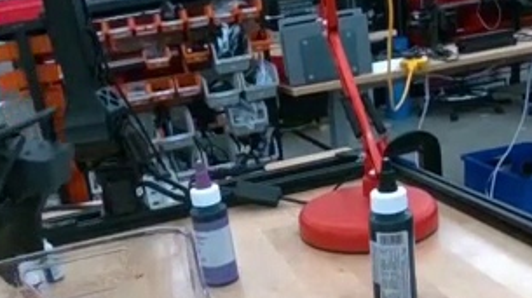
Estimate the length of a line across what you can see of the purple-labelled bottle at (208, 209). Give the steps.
Real size ≈ 11.9 cm
Edges: (200, 162), (221, 284)
Size in pixels = √((221 − 200)² + (284 − 162)²) = 124 px
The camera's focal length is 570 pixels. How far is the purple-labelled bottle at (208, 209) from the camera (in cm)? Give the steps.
Depth = focal length × real size / size in pixels = 570 × 11.9 / 124 = 54.7 cm
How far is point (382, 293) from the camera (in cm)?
45.6
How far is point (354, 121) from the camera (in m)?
0.600
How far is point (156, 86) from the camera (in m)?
2.123
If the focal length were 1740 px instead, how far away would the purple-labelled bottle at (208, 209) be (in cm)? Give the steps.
Depth = focal length × real size / size in pixels = 1740 × 11.9 / 124 = 167.0 cm
